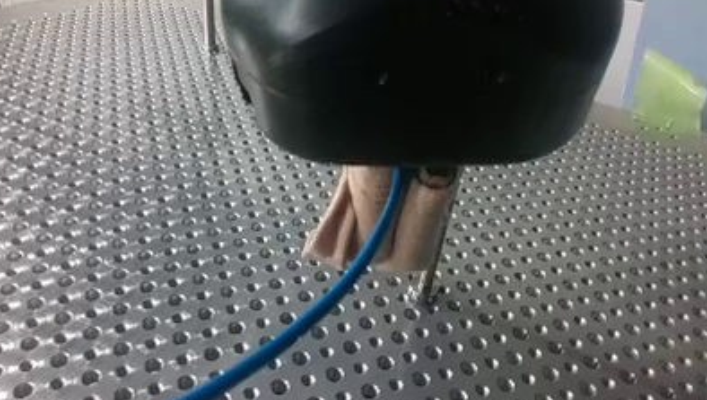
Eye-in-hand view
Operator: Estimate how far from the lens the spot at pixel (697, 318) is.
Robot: 0.337 metres
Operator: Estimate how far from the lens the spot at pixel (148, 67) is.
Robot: 0.555 metres
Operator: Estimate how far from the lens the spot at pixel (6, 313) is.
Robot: 0.285 metres
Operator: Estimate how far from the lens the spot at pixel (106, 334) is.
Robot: 0.282 metres
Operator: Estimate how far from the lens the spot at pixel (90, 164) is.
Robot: 0.406 metres
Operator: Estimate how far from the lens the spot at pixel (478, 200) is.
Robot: 0.422 metres
